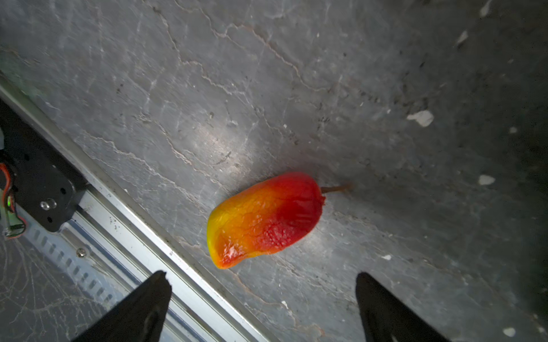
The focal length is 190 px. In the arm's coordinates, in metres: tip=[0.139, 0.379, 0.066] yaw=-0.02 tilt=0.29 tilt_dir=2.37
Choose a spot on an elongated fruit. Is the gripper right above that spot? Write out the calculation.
Elongated fruit: at (269, 216)
Spot straight below the gripper: (271, 251)
Gap right in the image ≈ -0.001 m
Gap up in the image ≈ 0.021 m
Image right, in the arm's axes = (cos(yaw), sin(yaw)) = (cos(-0.02), sin(-0.02)) = (1.000, -0.020)
Image up, in the arm's axes = (-sin(yaw), cos(yaw)) = (0.020, 1.000)
Move = gap right * image right + gap up * image up = -0.001 * (1.000, -0.020) + 0.021 * (0.020, 1.000) = (-0.001, 0.021) m
New position = tip + move = (0.139, 0.379) + (-0.001, 0.021) = (0.138, 0.400) m
Length of the move = sqrt((-0.001)^2 + 0.021^2) = 0.021 m
Lined up (within 0.02 m)? 0.021 >= 0.02, so no
